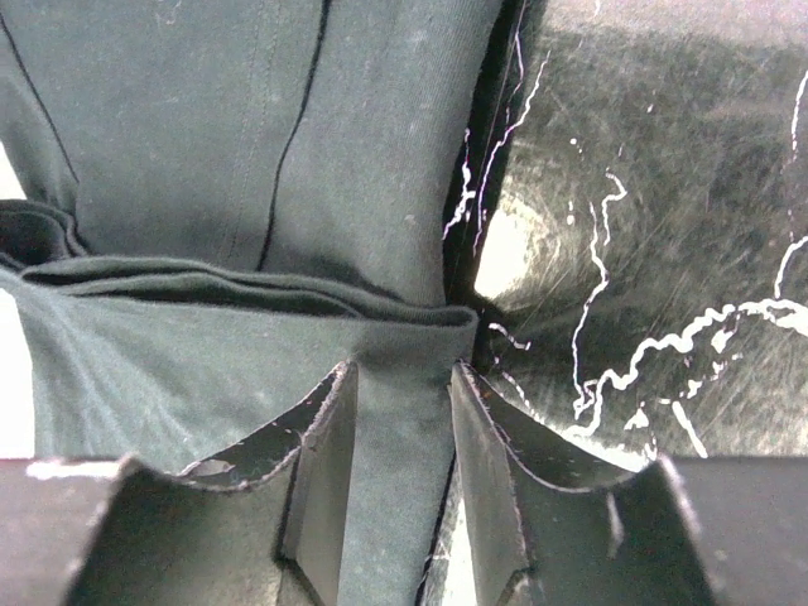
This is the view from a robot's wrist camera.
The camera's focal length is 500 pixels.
Left or right of the claw is the black cloth located at (234, 164)?

Left.

Looking at this photo, what's the depth of the black cloth located at (234, 164), in millimetres?

172 mm.

